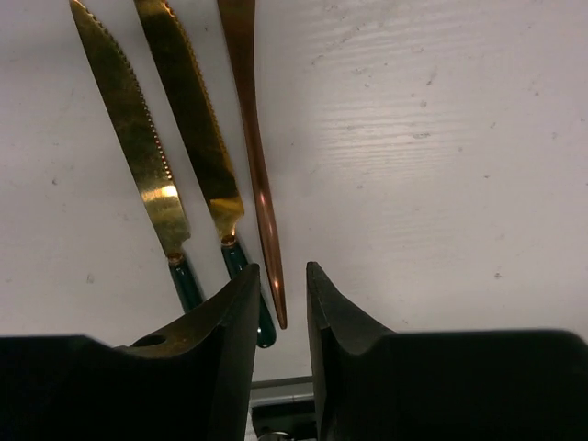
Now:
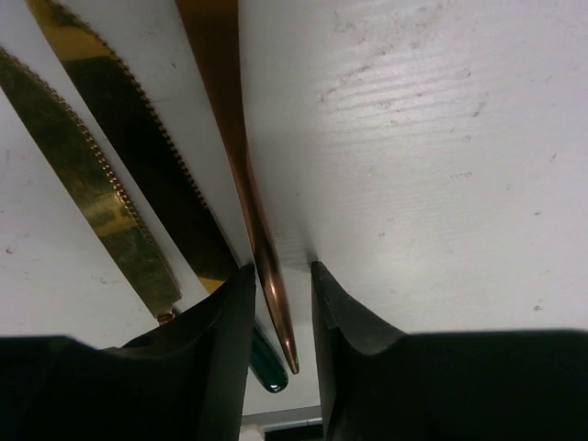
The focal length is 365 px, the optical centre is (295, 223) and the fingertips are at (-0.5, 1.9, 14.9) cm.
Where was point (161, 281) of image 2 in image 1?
[175, 220]
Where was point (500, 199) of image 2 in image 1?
[454, 161]
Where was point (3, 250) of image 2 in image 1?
[49, 181]
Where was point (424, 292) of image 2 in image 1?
[397, 251]
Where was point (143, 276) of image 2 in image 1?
[162, 212]
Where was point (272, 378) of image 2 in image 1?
[262, 328]
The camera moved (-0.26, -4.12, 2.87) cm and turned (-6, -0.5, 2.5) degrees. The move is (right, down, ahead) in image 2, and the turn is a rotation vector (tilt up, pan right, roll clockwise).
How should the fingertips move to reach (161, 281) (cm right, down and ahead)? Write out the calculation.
Match in image 1: (175, 220)
Lens distortion: small
Corrected for the turn = (175, 220) rotated by (6, 0.5, -2.5) degrees = (177, 187)
Parallax in y = 187 - 281 = -94 px
Pixels from centre = 187 - 223 = -36 px
Depth = (focal length * move down - pixels from centre * move ahead) / parallax = (365 * (-4.12) - (-36) * 2.87) / (-94) = (-1503.8 - (-103.32)) / (-94) = -1400.48 / (-94) = 14.9 cm
Right of the camera = (x - centre x) * depth / focal length = (161 - 295) * 14.9 / 365 = -5.5 cm
Down from the camera = (y - centre y) * depth / focal length = (281 - 223) * 14.9 / 365 = 2.4 cm
Offset = (right, down, depth) - fingertips = (-5.5, 2.4, 14.9) - (-0.5, 1.9, 14.9) = (-5.0, 0.5, 0.0) cm
Between the fingers? no
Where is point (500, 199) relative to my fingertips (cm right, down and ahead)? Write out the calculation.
Match in image 1: (454, 161)
Lens distortion: small
Corrected for the turn = (454, 161) rotated by (6, 0.5, -2.5) degrees = (458, 113)
Parallax in y = 113 - 199 = -86 px
Pixels from centre = 113 - 223 = -110 px
Depth = (focal length * move down - pixels from centre * move ahead) / parallax = (365 * (-4.12) - (-110) * 2.87) / (-86) = (-1503.8 - (-315.7)) / (-86) = -1188.1 / (-86) = 13.8 cm
Right of the camera = (x - centre x) * depth / focal length = (500 - 295) * 13.8 / 365 = 7.8 cm
Down from the camera = (y - centre y) * depth / focal length = (199 - 223) * 13.8 / 365 = -0.9 cm
Offset = (right, down, depth) - fingertips = (7.8, -0.9, 13.8) - (-0.5, 1.9, 14.9) = (8.3, -2.8, -1.1) cm
Between the fingers? no
